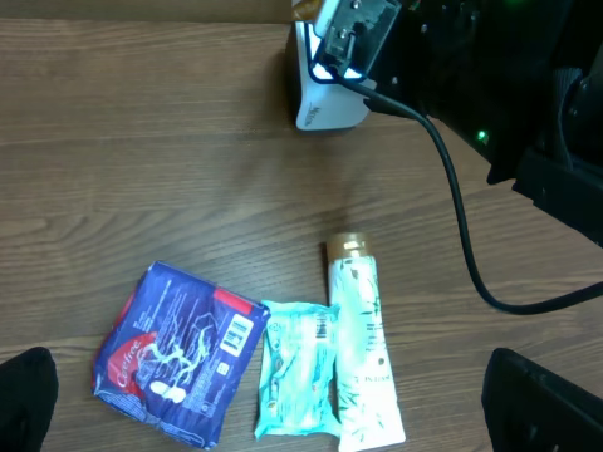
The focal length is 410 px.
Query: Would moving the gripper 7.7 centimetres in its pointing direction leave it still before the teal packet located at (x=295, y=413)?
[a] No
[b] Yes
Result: [b]
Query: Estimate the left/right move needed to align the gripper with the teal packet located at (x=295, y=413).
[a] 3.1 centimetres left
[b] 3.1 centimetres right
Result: [b]
